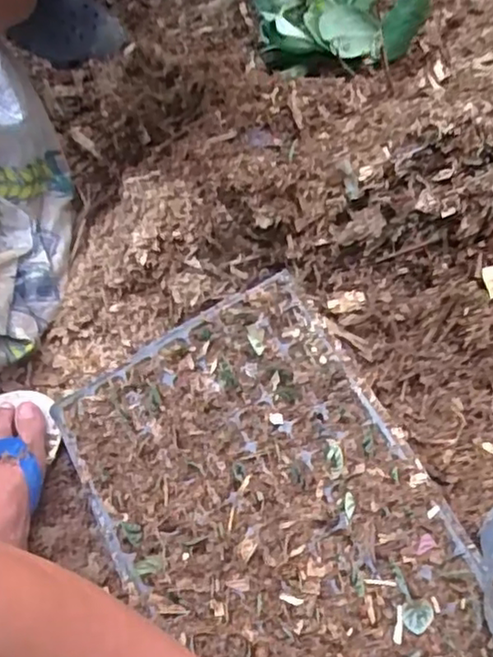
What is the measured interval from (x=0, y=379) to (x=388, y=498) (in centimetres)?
43.4

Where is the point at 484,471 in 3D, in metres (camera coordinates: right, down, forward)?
(0.211, 0.130, 0.549)

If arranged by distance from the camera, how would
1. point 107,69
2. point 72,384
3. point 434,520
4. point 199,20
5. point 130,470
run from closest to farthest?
1. point 434,520
2. point 130,470
3. point 72,384
4. point 107,69
5. point 199,20

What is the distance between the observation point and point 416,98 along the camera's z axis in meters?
0.625

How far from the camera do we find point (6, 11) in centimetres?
59.8

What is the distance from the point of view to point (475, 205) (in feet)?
1.894

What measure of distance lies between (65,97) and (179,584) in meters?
0.630

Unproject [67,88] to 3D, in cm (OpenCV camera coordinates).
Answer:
(-22.6, -29.3, 85.7)

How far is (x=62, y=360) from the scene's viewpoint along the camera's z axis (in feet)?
2.317

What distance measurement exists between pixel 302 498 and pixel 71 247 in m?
0.419

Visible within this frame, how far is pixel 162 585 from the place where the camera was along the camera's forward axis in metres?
0.530

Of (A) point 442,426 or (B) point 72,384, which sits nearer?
(A) point 442,426

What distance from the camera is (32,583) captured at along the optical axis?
12.07 inches

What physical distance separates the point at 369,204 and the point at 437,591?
1.152 ft

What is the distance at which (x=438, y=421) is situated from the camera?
0.600 meters

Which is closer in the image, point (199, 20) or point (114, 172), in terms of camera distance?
point (114, 172)

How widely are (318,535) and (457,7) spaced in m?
0.733

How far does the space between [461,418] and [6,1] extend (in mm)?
535

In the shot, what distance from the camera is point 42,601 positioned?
30.4 cm

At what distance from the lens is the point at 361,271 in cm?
64.0

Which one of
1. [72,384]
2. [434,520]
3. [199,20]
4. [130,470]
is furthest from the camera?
[199,20]

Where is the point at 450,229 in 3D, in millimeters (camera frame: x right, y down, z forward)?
(182, -83, 588)
